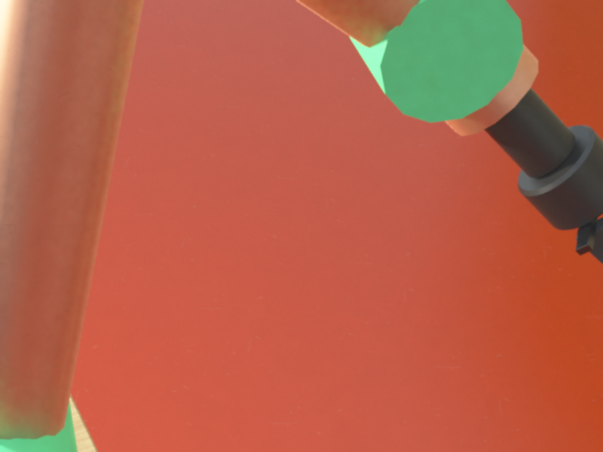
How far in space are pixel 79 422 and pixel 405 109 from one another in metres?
0.449

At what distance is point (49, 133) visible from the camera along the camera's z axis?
0.597 meters

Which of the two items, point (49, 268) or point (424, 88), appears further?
point (424, 88)

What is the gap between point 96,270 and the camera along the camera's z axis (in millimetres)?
2307

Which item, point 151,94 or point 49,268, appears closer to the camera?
point 49,268

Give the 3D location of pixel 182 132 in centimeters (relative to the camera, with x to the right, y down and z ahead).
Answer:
(-26.8, -21.0, 270.7)

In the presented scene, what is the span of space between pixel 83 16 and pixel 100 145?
78 millimetres

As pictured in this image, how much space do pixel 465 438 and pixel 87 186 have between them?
1.456m

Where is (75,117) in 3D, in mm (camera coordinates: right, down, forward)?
(-112, -54, 596)

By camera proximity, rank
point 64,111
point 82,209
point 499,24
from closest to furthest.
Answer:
1. point 64,111
2. point 82,209
3. point 499,24

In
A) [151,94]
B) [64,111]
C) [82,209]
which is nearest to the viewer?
[64,111]

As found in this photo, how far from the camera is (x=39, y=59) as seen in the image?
1.888 ft

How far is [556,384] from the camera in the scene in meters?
2.090

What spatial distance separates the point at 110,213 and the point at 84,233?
6.004 feet

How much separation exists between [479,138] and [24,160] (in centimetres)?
219.1

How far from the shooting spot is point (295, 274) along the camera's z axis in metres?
2.314

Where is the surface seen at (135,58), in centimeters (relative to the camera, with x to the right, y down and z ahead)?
(-41.2, -41.5, 297.6)

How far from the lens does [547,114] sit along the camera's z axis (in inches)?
30.41

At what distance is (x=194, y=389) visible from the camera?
81.02 inches

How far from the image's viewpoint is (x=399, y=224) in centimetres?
245.1

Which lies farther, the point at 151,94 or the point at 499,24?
the point at 151,94

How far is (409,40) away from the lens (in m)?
0.700

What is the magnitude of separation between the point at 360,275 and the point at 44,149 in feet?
5.698
